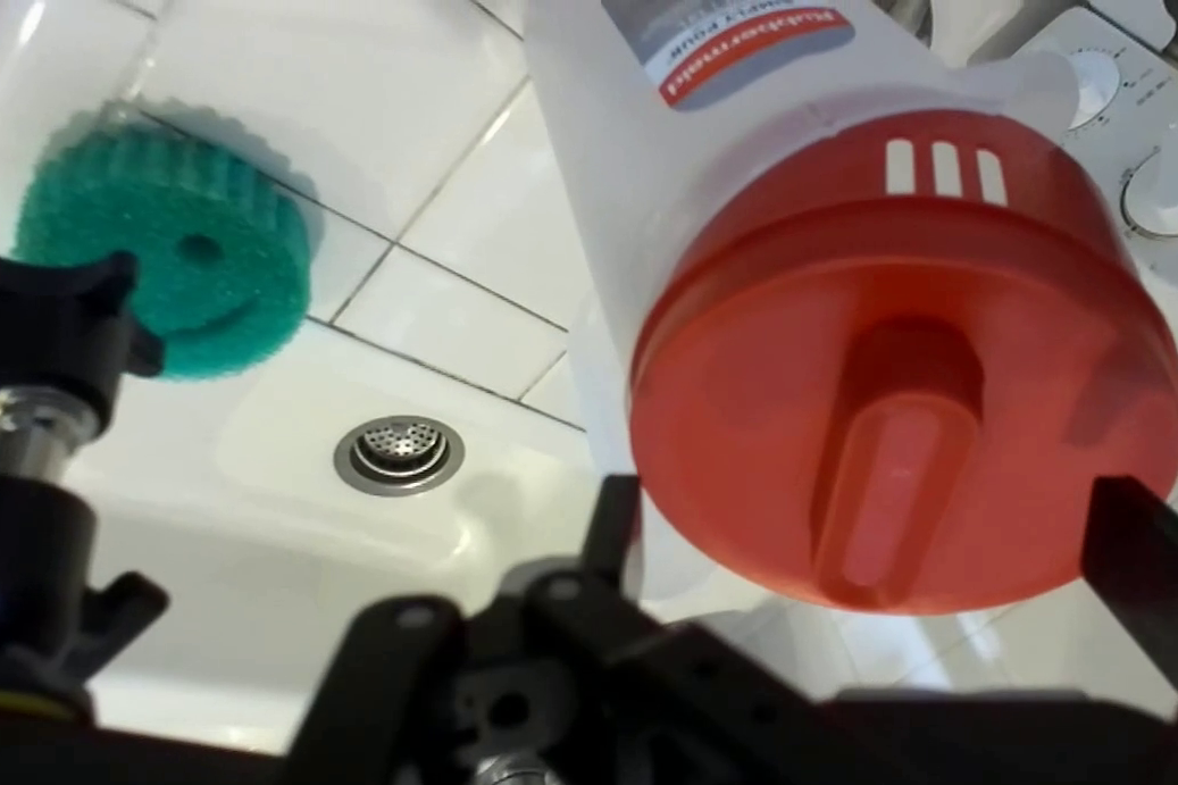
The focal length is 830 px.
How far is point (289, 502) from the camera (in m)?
0.759
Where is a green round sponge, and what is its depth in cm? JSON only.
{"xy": [151, 194], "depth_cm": 30.0}
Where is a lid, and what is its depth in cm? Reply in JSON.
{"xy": [909, 365], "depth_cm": 15.5}
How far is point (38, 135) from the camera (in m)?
0.309
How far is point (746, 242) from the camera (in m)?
0.164
